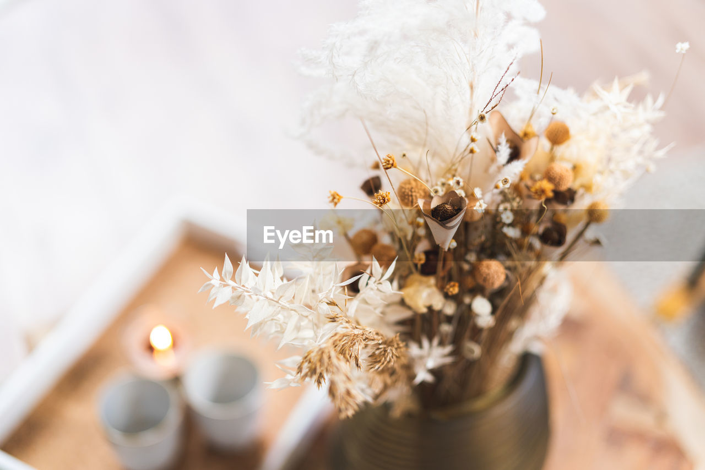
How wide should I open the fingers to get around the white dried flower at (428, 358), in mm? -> 43 millimeters.
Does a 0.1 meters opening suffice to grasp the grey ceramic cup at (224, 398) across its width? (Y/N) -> Y.
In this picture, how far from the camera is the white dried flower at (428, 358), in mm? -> 668 millimeters.
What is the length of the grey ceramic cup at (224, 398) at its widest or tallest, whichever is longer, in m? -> 0.114 meters.
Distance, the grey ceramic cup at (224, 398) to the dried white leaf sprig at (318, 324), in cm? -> 39.4 centimeters.
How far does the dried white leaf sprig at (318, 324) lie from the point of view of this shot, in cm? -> 57.2 centimeters.
